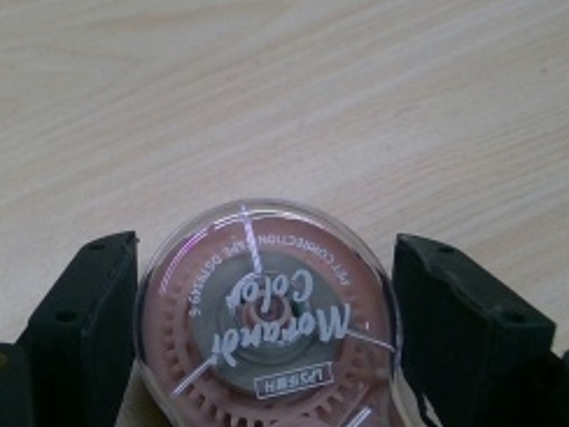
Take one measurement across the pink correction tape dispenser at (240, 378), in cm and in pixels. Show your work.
Real size ≈ 4.1 cm
Edges: (155, 394), (398, 350)
Apparent size = √((398 - 155)² + (394 - 350)²) = 247 px
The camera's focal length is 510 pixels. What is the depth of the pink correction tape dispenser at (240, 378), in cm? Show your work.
Distance = focal length × real size / apparent size = 510 × 4.1 / 247 = 8.5 cm
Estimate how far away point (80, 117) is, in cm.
15.1
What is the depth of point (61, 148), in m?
0.146
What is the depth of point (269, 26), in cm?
16.9
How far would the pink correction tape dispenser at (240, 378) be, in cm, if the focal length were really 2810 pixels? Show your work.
Distance = focal length × real size / apparent size = 2810 × 4.1 / 247 = 46.6 cm
